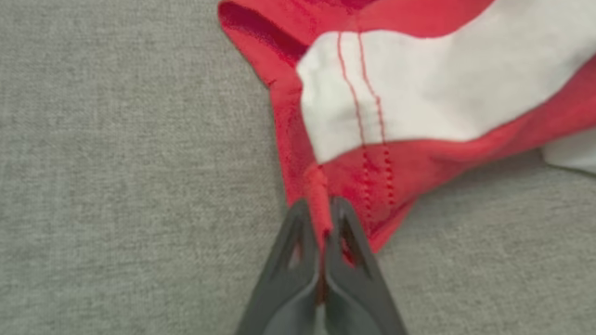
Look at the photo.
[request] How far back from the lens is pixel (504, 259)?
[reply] 0.120 metres
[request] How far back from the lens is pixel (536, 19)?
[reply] 0.100 metres
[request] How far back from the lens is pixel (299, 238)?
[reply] 0.087 metres
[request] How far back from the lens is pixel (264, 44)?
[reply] 0.151 metres
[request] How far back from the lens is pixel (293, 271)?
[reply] 0.078 metres
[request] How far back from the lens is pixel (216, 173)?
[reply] 0.122 metres
